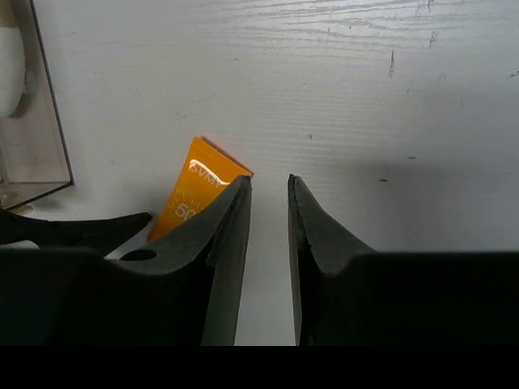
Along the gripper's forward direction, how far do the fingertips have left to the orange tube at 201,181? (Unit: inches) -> approx. 2.5in
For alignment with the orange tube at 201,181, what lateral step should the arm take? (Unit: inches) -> left by 2.0in
